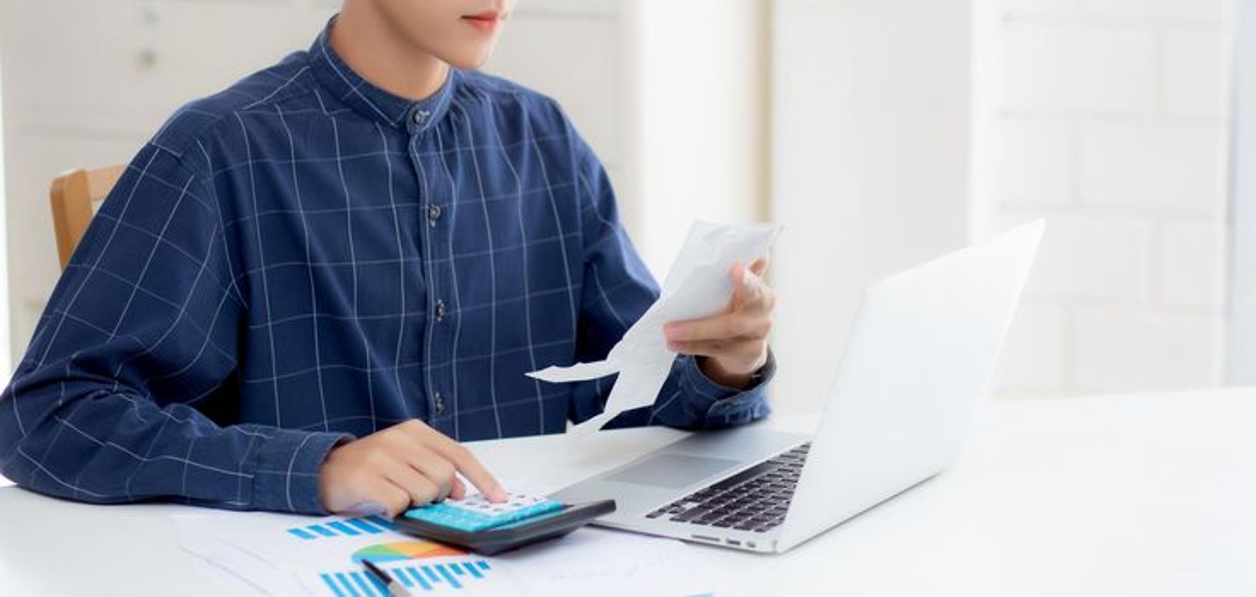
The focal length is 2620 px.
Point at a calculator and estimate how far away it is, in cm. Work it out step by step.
Location: (499, 521)
Edge pixels: (398, 526), (613, 510)
Apparent size = √((613 − 398)² + (526 − 510)²) = 216 px
Real size ≈ 16.0 cm
Distance from the camera = focal length × real size / apparent size = 2620 × 16.0 / 216 = 194.1 cm
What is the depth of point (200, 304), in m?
2.28
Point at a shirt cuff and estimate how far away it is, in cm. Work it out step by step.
Location: (292, 471)
Edge pixels: (265, 509), (318, 434)
Apparent size = √((318 − 265)² + (509 − 434)²) = 92 px
Real size ≈ 7.2 cm
Distance from the camera = focal length × real size / apparent size = 2620 × 7.2 / 92 = 205.0 cm
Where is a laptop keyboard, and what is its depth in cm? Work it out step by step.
Location: (743, 497)
Edge pixels: (647, 517), (801, 473)
Apparent size = √((801 − 647)² + (517 − 473)²) = 160 px
Real size ≈ 12.6 cm
Distance from the camera = focal length × real size / apparent size = 2620 × 12.6 / 160 = 206.3 cm
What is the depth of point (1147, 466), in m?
2.22
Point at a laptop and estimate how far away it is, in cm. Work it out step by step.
Location: (859, 422)
Edge pixels: (616, 527), (1043, 227)
Apparent size = √((1043 − 616)² + (527 − 227)²) = 522 px
Real size ≈ 40.6 cm
Distance from the camera = focal length × real size / apparent size = 2620 × 40.6 / 522 = 203.8 cm
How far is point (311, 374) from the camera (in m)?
2.41
